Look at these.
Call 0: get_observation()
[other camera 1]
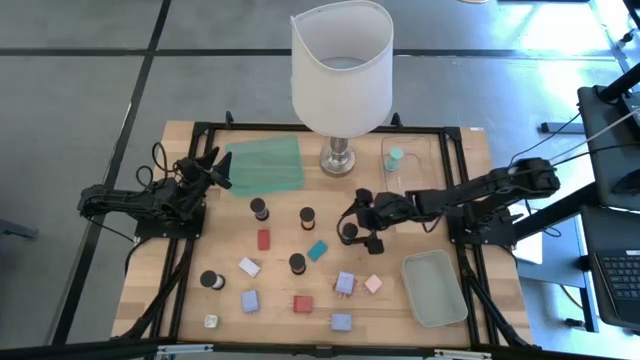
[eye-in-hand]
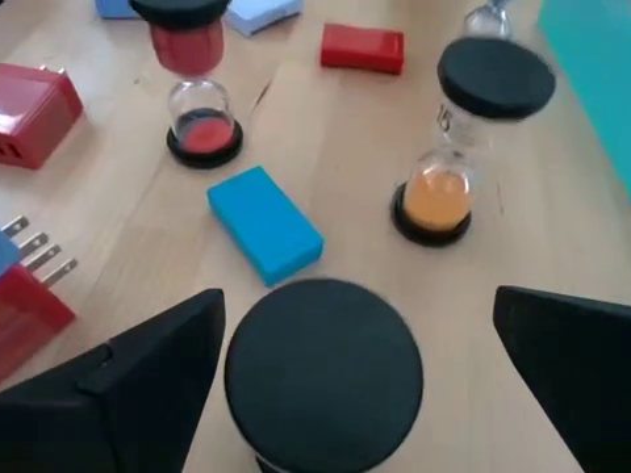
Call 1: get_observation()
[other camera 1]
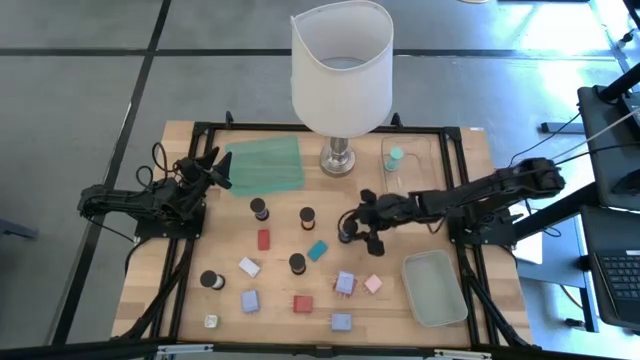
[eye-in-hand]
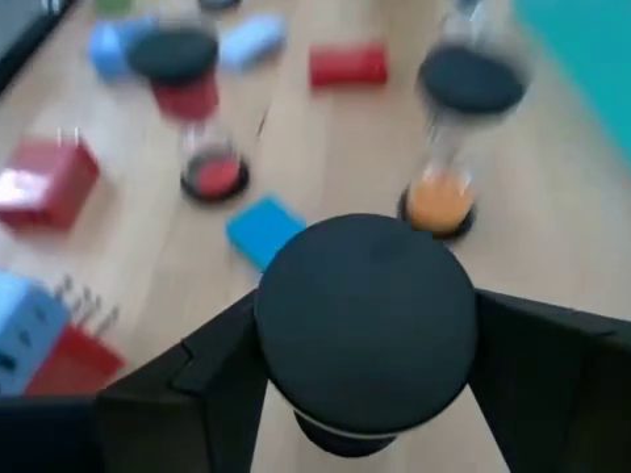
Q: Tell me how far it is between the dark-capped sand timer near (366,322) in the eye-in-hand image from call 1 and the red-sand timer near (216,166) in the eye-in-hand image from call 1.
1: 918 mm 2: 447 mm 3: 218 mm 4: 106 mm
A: 3: 218 mm
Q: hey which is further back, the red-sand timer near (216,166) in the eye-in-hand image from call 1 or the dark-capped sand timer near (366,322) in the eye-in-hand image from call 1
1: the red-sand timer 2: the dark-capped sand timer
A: 1: the red-sand timer
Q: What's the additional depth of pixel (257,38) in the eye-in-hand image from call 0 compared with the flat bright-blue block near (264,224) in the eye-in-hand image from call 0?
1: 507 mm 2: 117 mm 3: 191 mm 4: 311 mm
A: 2: 117 mm
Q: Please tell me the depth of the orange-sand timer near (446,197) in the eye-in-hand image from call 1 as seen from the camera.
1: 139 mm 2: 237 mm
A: 2: 237 mm
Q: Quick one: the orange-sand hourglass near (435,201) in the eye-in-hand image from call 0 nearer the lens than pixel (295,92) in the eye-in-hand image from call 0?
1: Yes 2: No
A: 1: Yes
